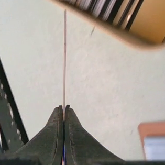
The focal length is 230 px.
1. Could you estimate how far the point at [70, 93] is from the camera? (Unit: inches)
Roughly 12.0 inches.
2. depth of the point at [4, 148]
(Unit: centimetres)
The depth is 39.3 centimetres.
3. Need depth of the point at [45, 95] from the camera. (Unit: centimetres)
I'd say 32.9 centimetres.
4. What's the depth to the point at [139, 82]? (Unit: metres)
Close to 0.258 metres.
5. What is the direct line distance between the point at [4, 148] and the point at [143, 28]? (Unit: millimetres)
310 millimetres
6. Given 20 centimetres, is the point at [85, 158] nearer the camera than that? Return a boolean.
true
